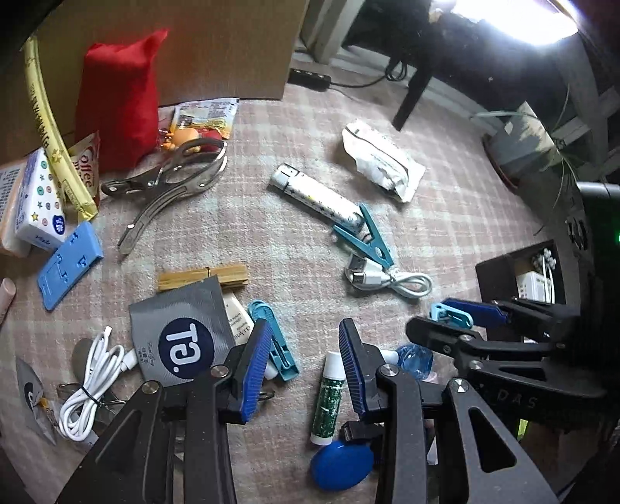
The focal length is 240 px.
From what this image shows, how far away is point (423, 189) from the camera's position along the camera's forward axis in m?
0.225

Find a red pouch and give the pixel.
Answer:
(120, 96)

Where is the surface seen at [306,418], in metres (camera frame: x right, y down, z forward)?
(0.000, 0.111, 0.141)

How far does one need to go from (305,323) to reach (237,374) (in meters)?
0.085

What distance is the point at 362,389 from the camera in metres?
0.071

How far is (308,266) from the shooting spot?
169 millimetres

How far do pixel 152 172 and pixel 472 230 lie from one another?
0.327m

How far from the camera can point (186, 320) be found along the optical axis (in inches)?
4.88

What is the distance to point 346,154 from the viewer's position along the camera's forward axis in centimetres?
20.7

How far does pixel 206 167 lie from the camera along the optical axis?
0.467 ft

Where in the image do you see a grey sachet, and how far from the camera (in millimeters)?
[182,337], 121 millimeters

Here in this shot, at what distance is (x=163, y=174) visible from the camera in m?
0.142

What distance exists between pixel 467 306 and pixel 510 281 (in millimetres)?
118

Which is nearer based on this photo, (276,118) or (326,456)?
(326,456)

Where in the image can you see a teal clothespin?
[276, 341]

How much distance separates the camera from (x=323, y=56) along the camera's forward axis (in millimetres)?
253

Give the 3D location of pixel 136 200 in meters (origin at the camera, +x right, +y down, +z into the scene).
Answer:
(-0.131, -0.046, 0.144)

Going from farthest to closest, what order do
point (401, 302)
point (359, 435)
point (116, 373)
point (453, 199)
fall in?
point (453, 199)
point (401, 302)
point (359, 435)
point (116, 373)

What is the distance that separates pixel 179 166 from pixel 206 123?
5.1 centimetres

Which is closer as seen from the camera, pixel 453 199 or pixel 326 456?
pixel 326 456

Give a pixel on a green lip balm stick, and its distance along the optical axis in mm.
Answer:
[329,400], 135 mm
